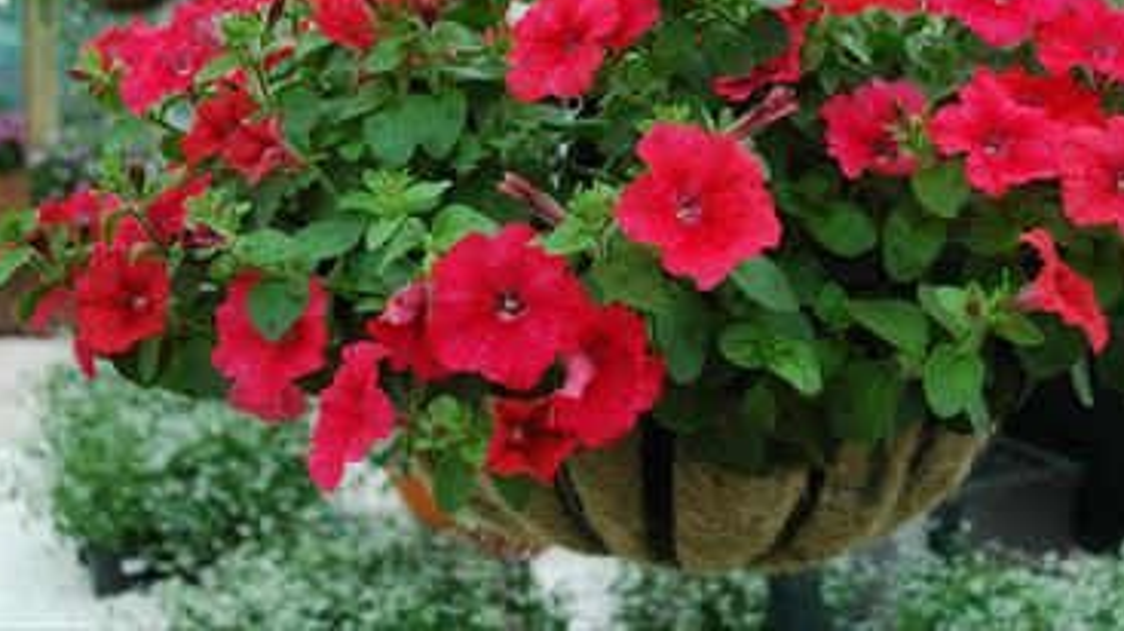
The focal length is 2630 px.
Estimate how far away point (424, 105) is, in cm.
150.7
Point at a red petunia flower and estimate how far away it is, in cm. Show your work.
Pixel: (699, 203)
Edges: (641, 142), (745, 258)
Size in the image = sqrt((745 - 641)^2 + (258 - 142)^2) = 156 px
Physical size ≈ 8.2 cm
Depth = focal length * physical size / size in the image = 2630 * 8.2 / 156 = 138.2 cm
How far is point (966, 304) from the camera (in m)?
1.447
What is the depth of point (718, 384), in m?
1.471
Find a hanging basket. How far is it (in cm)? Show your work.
Pixel: (733, 506)
Edges: (433, 506), (960, 488)
Size in the image = sqrt((960 - 433)^2 + (506 - 488)^2) = 527 px
Physical size ≈ 31.0 cm
Depth = focal length * physical size / size in the image = 2630 * 31.0 / 527 = 154.7 cm
